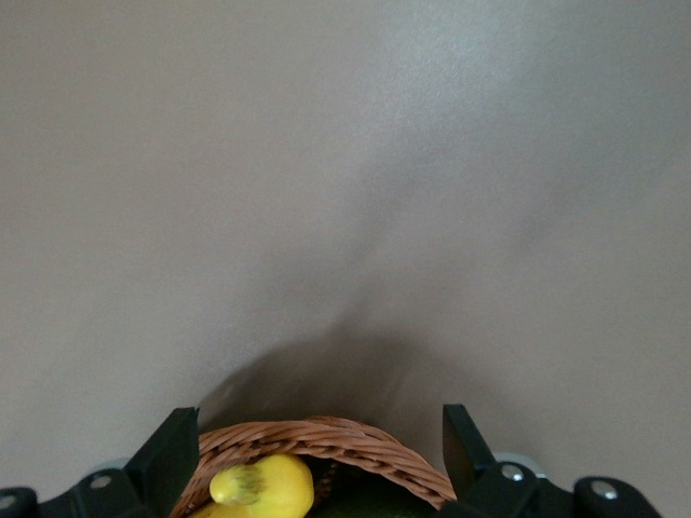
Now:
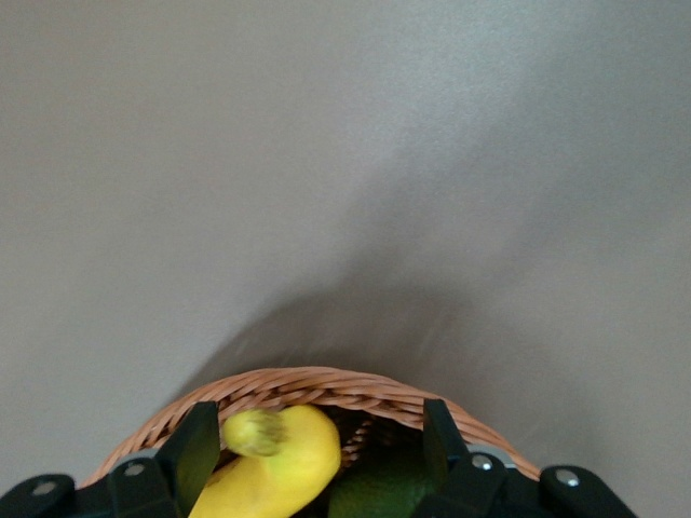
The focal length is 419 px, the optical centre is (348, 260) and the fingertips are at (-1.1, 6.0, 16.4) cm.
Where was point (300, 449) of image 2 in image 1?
[277, 495]
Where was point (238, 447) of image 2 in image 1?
[222, 500]
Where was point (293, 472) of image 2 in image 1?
[271, 513]
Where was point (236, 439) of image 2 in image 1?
[222, 494]
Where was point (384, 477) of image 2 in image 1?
[353, 512]
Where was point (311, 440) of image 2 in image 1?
[286, 486]
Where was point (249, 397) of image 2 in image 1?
[235, 448]
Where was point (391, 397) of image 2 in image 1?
[355, 447]
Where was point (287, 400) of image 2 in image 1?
[267, 451]
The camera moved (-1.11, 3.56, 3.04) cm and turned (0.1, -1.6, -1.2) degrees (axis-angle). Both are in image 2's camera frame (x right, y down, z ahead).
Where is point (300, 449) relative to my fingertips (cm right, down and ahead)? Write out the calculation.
Same point in image 1: (277, 495)
Lens distortion: small
Without the rotation = (277, 495) rotated by (-0.1, 1.6, 1.2) degrees = (284, 493)
Shift in y = 493 − 449 = 44 px
Pixels from centre = 493 − 260 = 233 px
Depth = (focal length × move down − pixels from centre × move ahead) / shift = (419 × 3.56 − 233 × 3.04) / 44 = (1491.64 − 708.32) / 44 = 783.32 / 44 = 17.8 cm
Right of the camera = (x − centre x) × depth / focal length = (300 − 348) × 17.8 / 419 = -2.0 cm
Down from the camera = (y − centre y) × depth / focal length = (449 − 260) × 17.8 / 419 = 8.0 cm
Offset = (right, down, depth) − fingertips = (-2.0, 8.0, 17.8) − (-1.1, 6.0, 16.4) = (-0.9, 2.0, 1.4) cm
Between the fingers? no
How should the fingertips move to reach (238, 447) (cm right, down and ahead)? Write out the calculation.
Same point in image 1: (222, 500)
Lens distortion: small
Without the rotation = (222, 500) rotated by (-0.1, 1.6, 1.2) degrees = (230, 496)
Shift in y = 496 − 447 = 49 px
Pixels from centre = 496 − 260 = 236 px
Depth = (focal length × move down − pixels from centre × move ahead) / shift = (419 × 3.56 − 236 × 3.04) / 49 = (1491.64 − 717.44) / 49 = 774.2 / 49 = 15.8 cm
Right of the camera = (x − centre x) × depth / focal length = (238 − 348) × 15.8 / 419 = -4.1 cm
Down from the camera = (y − centre y) × depth / focal length = (447 − 260) × 15.8 / 419 = 7.1 cm
Offset = (right, down, depth) − fingertips = (-4.1, 7.1, 15.8) − (-1.1, 6.0, 16.4) = (-3.0, 1.1, -0.6) cm
Between the fingers? maybe
